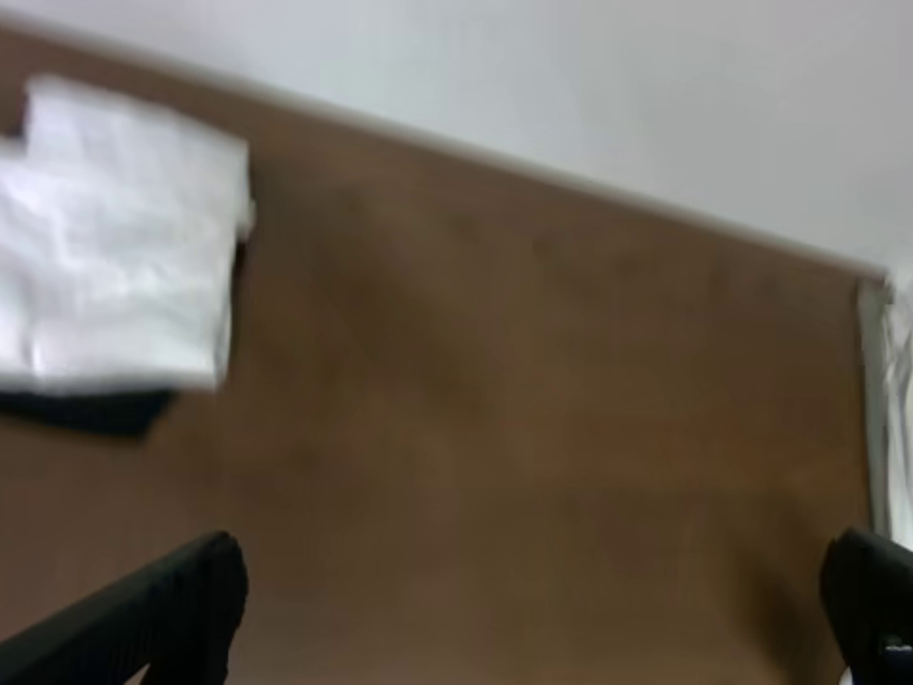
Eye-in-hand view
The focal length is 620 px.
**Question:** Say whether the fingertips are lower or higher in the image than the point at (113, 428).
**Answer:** lower

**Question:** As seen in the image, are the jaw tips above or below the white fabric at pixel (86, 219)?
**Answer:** below

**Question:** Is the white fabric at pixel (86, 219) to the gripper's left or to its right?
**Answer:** left

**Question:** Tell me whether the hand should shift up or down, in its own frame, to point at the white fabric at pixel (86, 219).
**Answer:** down

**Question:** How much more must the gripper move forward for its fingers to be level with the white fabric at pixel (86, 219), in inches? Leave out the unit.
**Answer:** 12.9

